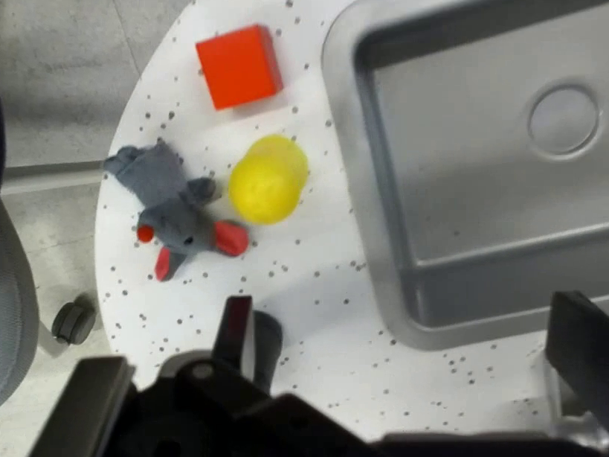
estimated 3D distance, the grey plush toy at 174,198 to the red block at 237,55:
7.7 centimeters.
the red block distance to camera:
23.7 centimeters.
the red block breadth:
3.2 centimeters.
